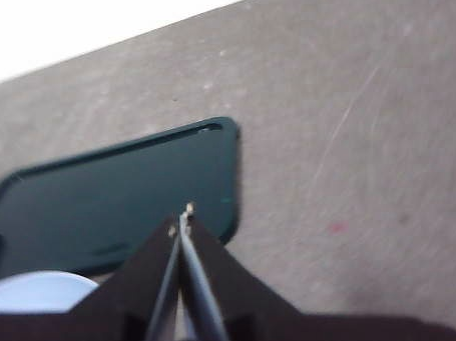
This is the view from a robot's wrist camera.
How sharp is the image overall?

Somewhat blurry and soft

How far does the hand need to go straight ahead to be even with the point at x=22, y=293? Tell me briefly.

Roughly 14.8 centimetres ahead of the tips.

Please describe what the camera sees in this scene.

A dark, flat tray with rounded corners lies on a worn grey-brown surface with scratches and small marks. Part of a pale, rounded object shows at the lower left, and the dark gripper reaches in from the bottom edge. A bright white area fills the upper left corner.

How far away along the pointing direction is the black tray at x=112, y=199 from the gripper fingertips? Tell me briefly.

23.3 centimetres in the pointing direction.

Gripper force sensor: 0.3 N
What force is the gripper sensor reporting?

The gripper force sensor reports 0.3 N.

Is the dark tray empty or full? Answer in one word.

Empty

